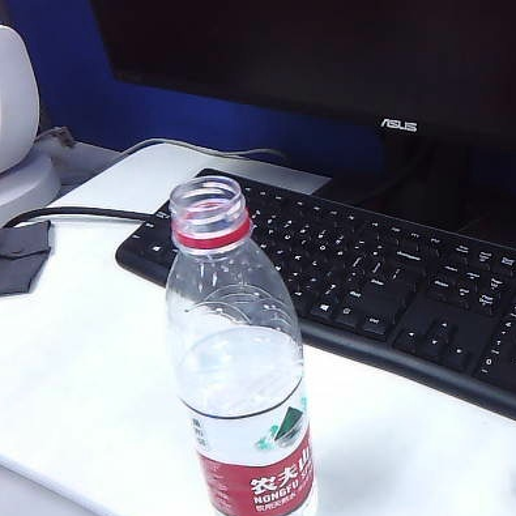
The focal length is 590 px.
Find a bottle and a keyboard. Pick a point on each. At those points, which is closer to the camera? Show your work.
Bottle: at (231, 320), depth ≈ 24.9 cm
Keyboard: at (514, 332), depth ≈ 44.3 cm
Compare the depths: 24.9 < 44.3
Closer: bottle
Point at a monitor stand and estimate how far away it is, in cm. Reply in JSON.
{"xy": [423, 186], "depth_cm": 52.9}
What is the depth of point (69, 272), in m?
0.58
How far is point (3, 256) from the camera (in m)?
0.58
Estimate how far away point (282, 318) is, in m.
0.26
